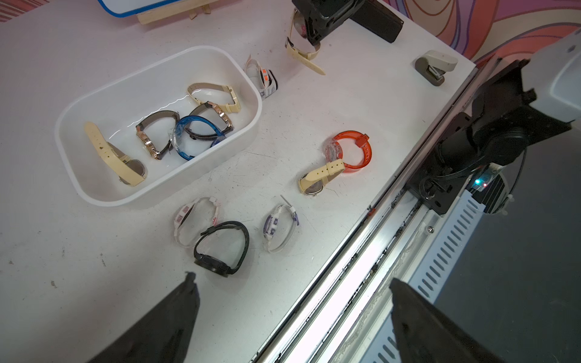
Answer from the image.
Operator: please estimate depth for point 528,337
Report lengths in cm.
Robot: 27
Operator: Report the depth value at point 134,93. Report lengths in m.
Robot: 0.30
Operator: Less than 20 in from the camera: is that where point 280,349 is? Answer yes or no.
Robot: Yes
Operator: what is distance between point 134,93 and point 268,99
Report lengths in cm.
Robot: 20
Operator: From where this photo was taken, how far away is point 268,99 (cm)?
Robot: 36
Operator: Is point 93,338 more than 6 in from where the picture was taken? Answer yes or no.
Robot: Yes
